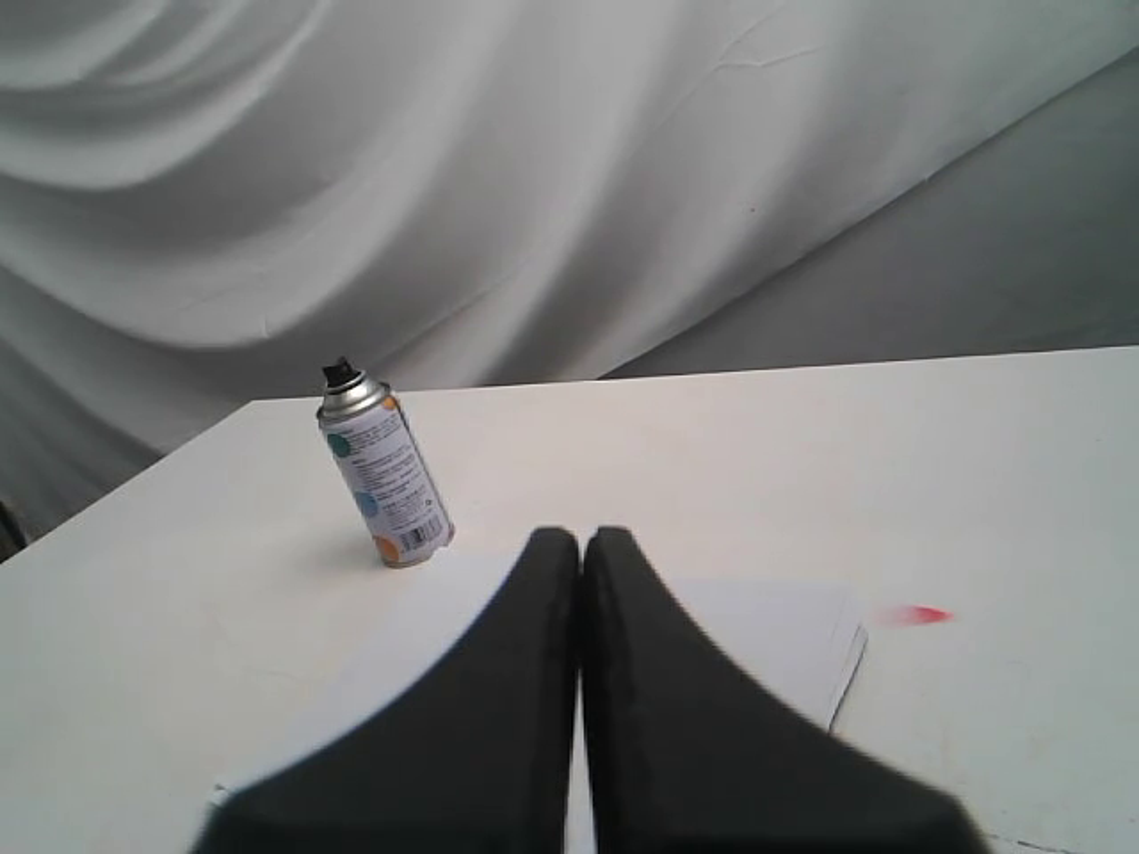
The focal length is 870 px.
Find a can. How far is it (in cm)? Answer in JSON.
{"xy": [387, 475], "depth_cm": 64.1}
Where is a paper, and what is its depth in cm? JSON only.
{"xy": [782, 639], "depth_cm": 45.8}
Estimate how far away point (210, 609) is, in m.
0.70
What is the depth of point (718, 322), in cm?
104.6
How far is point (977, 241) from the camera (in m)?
0.87
